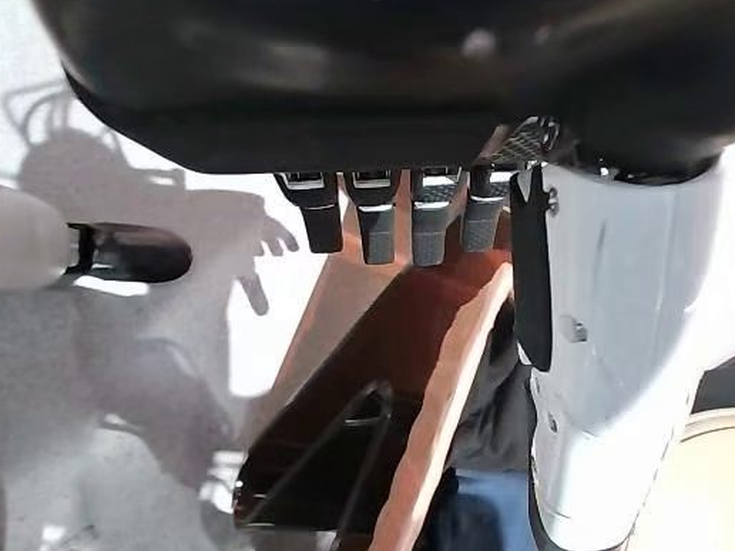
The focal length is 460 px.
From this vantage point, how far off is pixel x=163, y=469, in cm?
54 centimetres

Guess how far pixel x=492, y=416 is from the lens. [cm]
29 centimetres

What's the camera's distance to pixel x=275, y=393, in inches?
24 inches

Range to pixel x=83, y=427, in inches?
20 inches

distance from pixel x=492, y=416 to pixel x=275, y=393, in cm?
37 centimetres

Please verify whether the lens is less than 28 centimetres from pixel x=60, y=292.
No

